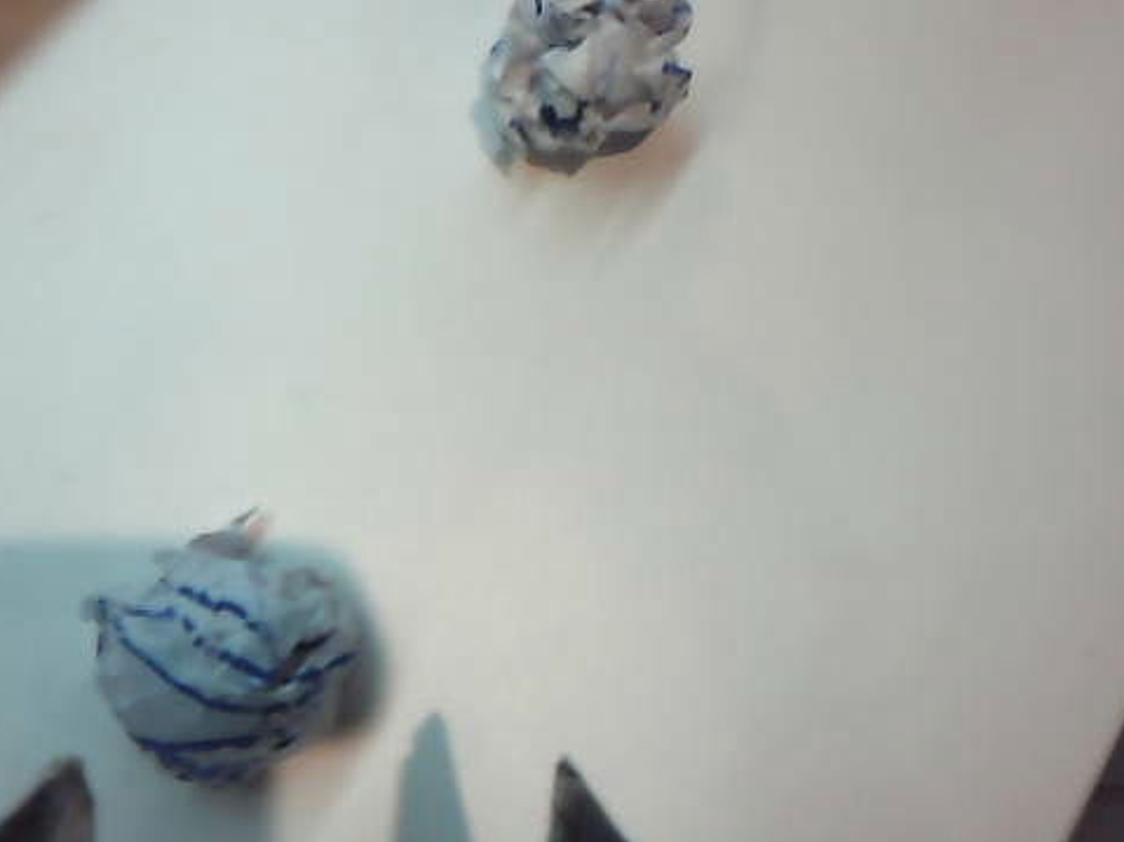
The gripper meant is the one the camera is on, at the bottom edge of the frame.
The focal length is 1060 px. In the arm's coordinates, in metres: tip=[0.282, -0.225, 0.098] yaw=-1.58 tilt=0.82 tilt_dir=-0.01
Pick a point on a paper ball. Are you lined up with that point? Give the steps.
Paper ball: at (219, 653)
Where the gripper would land if lowered vertically: (351, 773)
Offset right in the image ≈ -0.016 m
Offset up in the image ≈ 0.015 m
Image right, in the arm's axes = (cos(yaw), sin(yaw)) = (cos(-1.58), sin(-1.58)) = (-0.009, -1.000)
Image up, in the arm's axes = (-sin(yaw), cos(yaw)) = (1.000, -0.009)
Move = offset right × image right + offset up × image up = -0.016 × (-0.009, -1.000) + 0.015 × (1.000, -0.009) = (0.015, 0.016) m
Target = tip + move = (0.282, -0.225) + (0.015, 0.016) = (0.297, -0.209) m
Length of the move = √(0.015² + 0.016²) = 0.022 m
Lined up (within 0.02 m)? 0.022 ≥ 0.02, so no
